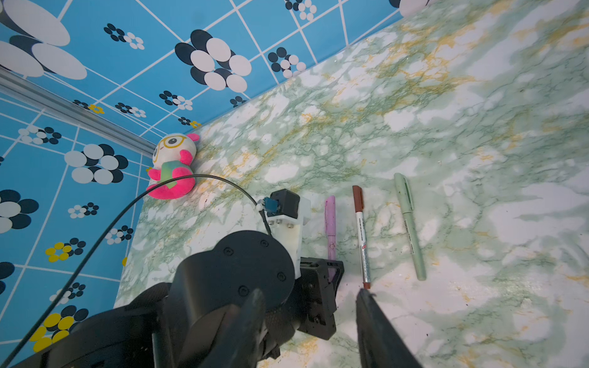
From the lens, pixel 206,346 is about 2.7 inches away.
The Euclidean distance from pixel 499,309 to pixel 372,293 measures 5.2 inches.
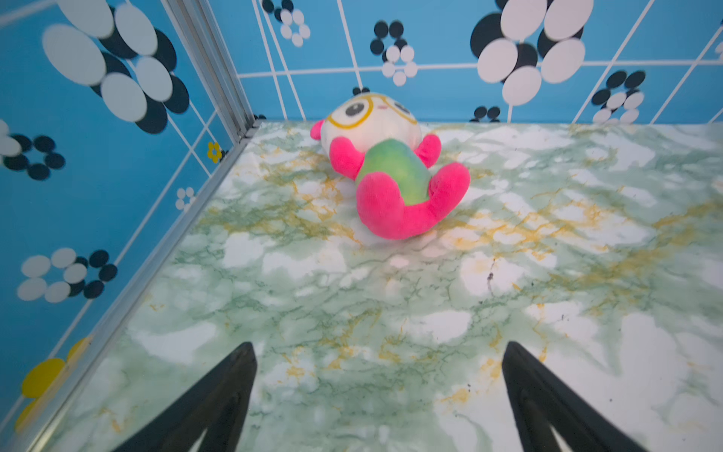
From the lens, pixel 625,342 is about 7.7 inches away.
The Euclidean distance from pixel 115,91 to pixel 446,430 measures 16.9 inches.
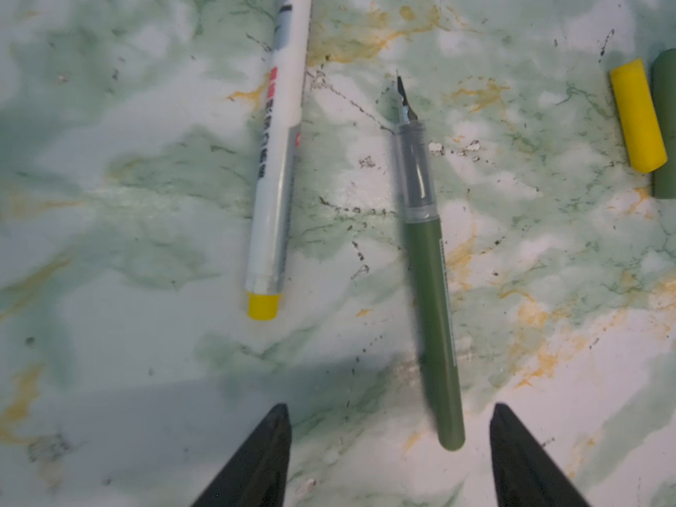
From the lens, pixel 610,493 is about 5.9 inches away.
The Euclidean distance from pixel 610,493 to pixel 471,398 measures 3.6 inches.
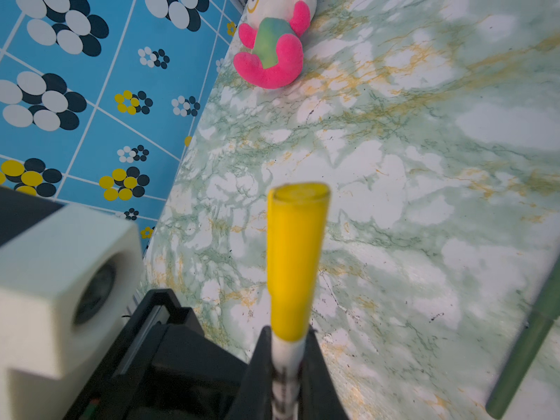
From the lens, pixel 49,168 is about 18.3 inches away.
The Euclidean distance from pixel 411,239 to pixel 365,35 measures 10.8 inches.
